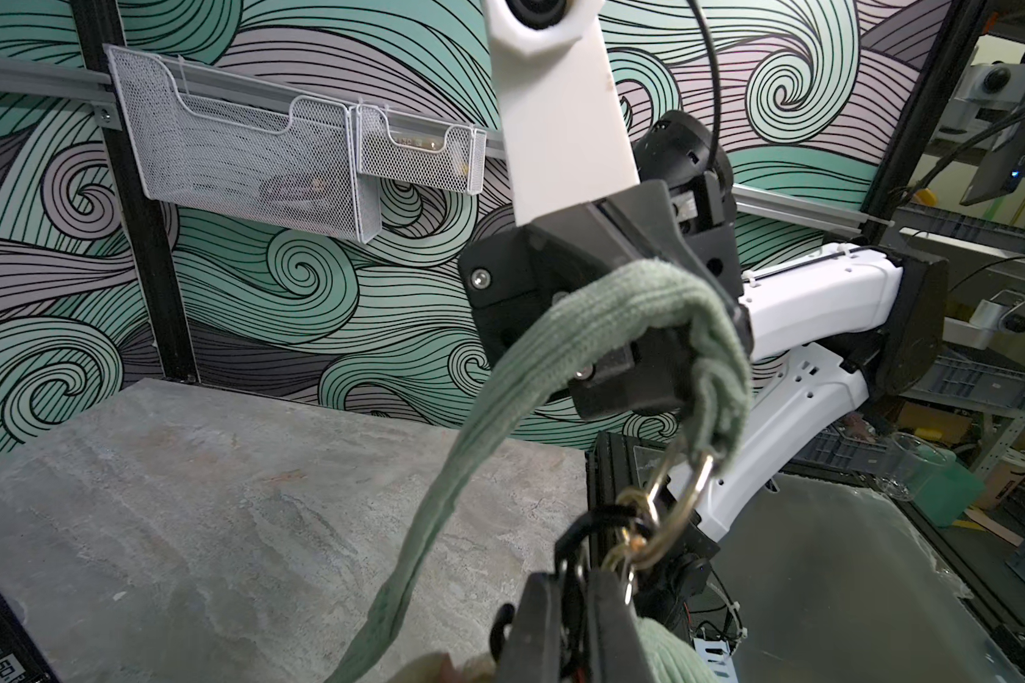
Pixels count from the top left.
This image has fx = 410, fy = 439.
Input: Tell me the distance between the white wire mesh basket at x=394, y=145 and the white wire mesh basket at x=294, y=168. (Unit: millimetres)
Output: roughly 133 millimeters
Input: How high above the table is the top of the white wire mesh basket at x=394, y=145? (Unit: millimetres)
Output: roughly 412 millimeters
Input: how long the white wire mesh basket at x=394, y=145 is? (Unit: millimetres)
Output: roughly 147 millimeters
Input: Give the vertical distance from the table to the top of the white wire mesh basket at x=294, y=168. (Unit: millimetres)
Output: roughly 410 millimeters
